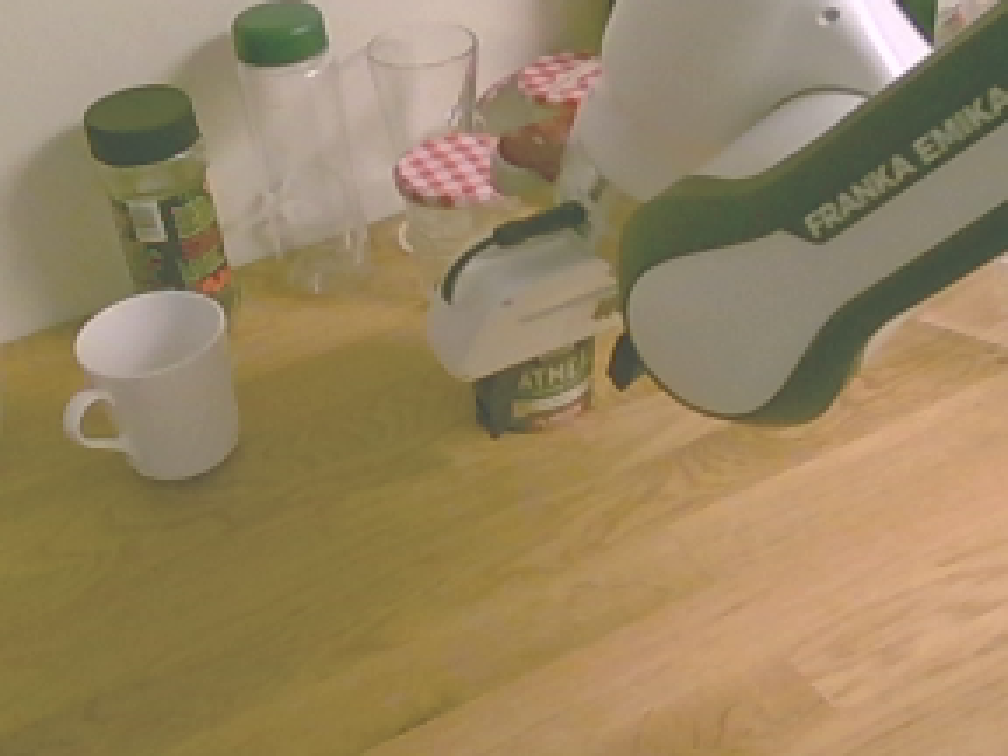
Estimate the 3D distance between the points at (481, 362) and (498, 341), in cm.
1.5
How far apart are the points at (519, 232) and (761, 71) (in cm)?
13.6
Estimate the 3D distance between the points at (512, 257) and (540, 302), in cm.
3.5
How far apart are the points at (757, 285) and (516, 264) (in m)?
0.183
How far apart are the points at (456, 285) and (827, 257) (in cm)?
22.1
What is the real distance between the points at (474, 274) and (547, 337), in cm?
7.4
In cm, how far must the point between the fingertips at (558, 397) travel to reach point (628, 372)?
4.3
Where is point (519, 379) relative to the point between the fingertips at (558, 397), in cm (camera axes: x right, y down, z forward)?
-2.0, -1.1, -7.7
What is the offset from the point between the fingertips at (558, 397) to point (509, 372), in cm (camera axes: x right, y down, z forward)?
-2.5, -1.5, -9.2
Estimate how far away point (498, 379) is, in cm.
72.1
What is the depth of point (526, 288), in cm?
62.3
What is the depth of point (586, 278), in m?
0.648
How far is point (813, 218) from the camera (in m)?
0.439
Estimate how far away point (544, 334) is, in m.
0.673
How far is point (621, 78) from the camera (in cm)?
56.3
